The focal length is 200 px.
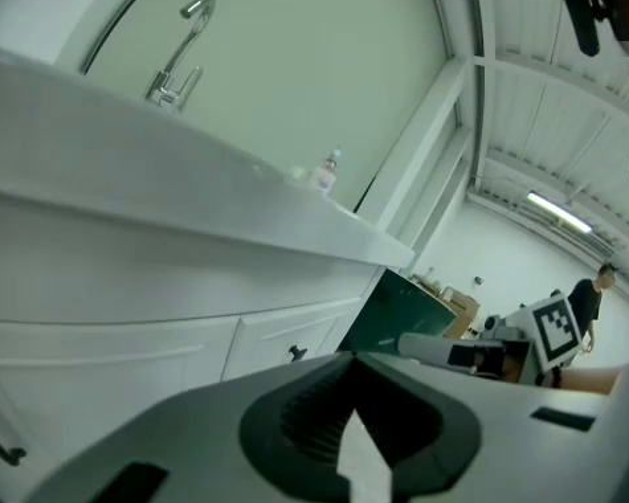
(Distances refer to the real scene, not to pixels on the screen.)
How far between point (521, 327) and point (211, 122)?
90.5cm

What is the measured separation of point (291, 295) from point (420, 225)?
219.1cm

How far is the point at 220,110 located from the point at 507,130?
121.94 inches

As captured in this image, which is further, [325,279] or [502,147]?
[502,147]

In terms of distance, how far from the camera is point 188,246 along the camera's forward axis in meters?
0.136

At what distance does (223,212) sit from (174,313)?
4.23 inches

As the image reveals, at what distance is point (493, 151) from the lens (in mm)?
2028

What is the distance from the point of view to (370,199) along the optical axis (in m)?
1.407

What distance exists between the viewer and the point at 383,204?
4.423 ft

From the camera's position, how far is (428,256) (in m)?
2.969

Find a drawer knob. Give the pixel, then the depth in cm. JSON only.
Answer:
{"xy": [295, 352], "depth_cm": 33.1}

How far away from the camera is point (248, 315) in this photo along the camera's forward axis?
21.7cm

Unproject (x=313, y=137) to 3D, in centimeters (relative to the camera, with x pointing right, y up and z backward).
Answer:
(-2.3, 55.3, -90.1)

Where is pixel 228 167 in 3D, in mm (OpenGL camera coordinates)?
(-44, 41, -95)

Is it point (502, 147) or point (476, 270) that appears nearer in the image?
point (502, 147)

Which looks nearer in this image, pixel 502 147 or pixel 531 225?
pixel 502 147

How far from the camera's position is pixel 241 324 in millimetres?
213

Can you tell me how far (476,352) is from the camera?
0.435ft
